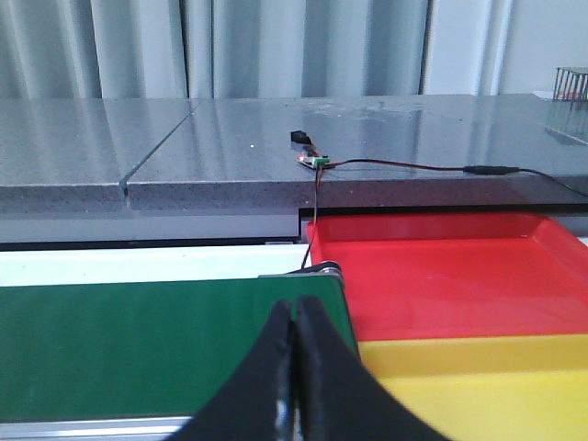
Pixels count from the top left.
From the current fingertip position, the yellow tray near x=492, y=388 is reached by moving 164 mm right, 202 mm down and 208 mm forward.
